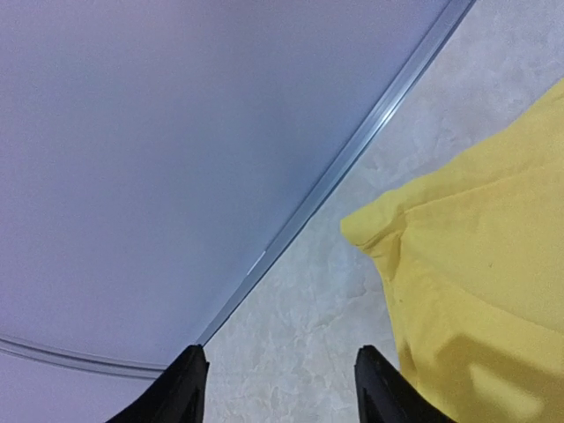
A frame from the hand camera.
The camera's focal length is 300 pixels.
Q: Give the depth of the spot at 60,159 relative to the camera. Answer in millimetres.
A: 210
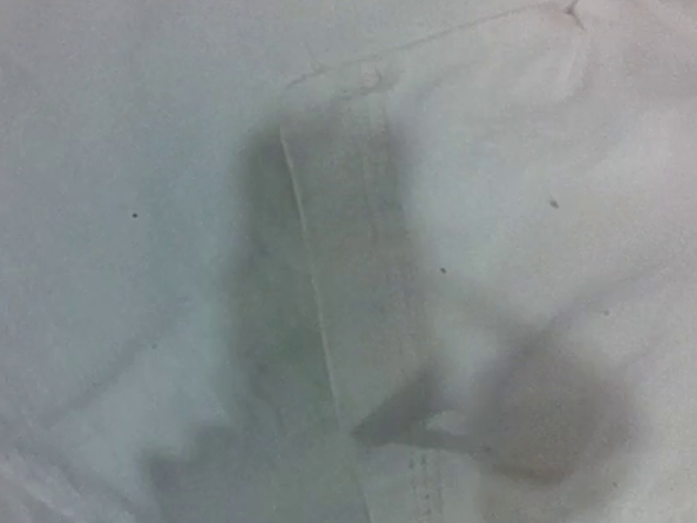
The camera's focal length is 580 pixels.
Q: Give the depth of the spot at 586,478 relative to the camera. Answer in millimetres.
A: 154
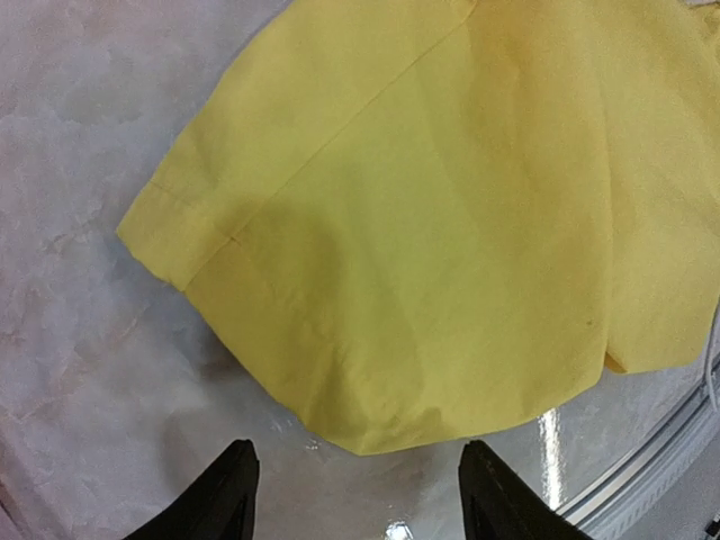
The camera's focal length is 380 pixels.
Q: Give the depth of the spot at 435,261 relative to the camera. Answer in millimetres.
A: 130
